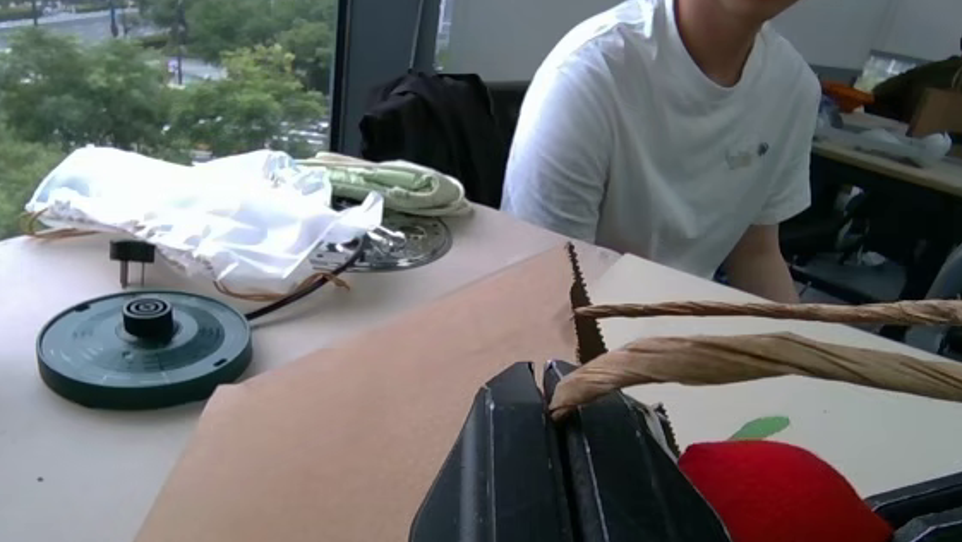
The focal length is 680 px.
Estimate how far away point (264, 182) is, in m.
0.59
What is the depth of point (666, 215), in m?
0.87
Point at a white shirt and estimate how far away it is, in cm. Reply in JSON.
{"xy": [695, 107], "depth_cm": 83.7}
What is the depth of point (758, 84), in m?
0.85
